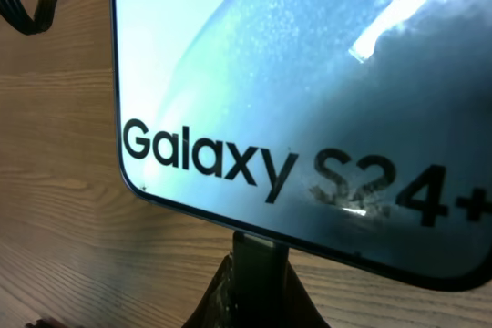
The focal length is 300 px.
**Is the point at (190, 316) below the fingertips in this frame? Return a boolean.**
true

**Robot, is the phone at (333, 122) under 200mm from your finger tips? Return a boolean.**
true

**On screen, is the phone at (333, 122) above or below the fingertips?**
above

